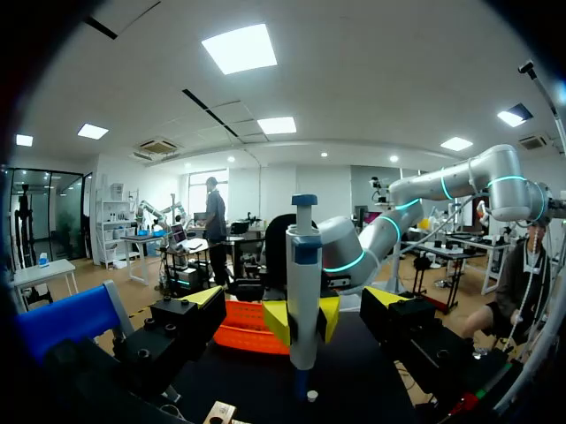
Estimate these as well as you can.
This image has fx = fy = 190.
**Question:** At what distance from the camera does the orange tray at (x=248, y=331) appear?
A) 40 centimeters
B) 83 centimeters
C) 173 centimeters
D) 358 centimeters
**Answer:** A

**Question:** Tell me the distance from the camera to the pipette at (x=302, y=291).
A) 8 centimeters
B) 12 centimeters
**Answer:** B

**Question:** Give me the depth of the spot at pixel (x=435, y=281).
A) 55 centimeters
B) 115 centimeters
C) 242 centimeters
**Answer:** C

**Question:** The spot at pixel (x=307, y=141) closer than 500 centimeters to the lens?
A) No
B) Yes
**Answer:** B

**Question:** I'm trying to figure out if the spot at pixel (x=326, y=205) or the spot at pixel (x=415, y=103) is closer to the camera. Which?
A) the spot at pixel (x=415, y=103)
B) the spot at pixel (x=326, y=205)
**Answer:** A

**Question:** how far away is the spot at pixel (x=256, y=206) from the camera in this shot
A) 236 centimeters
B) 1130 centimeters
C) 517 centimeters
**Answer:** C

